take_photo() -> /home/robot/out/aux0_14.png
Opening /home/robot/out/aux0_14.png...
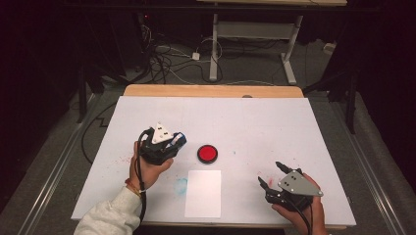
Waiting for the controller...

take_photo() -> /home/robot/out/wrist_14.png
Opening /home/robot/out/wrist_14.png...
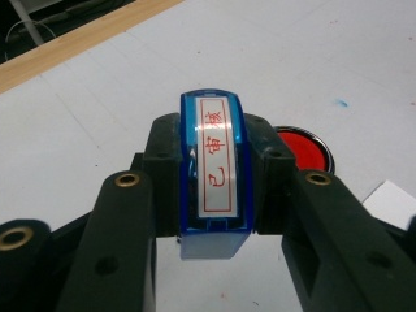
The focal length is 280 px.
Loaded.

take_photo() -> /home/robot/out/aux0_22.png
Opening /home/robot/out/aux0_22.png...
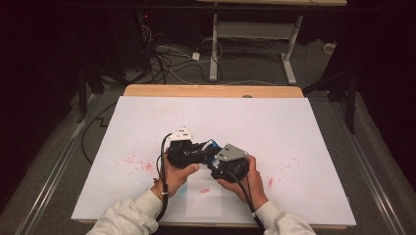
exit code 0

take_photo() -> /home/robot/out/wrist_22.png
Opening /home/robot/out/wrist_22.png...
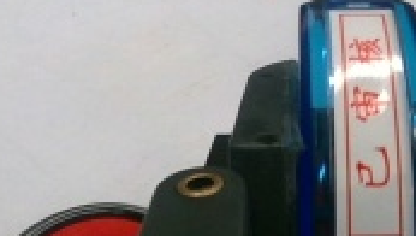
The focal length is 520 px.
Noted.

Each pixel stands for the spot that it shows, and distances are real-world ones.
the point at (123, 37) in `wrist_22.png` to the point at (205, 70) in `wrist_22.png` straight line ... 0.04 m
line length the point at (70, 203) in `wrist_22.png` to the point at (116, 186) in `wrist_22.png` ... 0.02 m
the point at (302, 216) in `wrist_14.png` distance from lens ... 0.07 m
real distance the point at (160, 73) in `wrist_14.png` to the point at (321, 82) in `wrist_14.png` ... 0.17 m
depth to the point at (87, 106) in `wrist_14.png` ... 0.29 m
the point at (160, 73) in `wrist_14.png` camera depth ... 0.31 m
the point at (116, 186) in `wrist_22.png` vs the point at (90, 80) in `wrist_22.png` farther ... The point at (90, 80) in `wrist_22.png`
